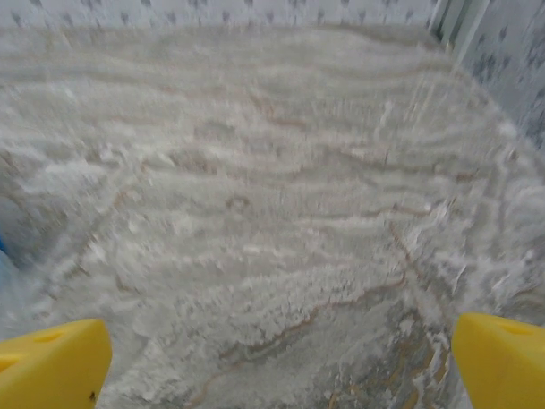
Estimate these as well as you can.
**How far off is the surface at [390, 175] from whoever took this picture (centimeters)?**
24.5

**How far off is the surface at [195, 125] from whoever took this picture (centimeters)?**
27.3

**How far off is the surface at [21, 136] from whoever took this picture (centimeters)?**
25.9

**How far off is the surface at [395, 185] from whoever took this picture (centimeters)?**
23.9

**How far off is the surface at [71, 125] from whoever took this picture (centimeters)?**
26.9

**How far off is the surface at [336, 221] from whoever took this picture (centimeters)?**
21.8

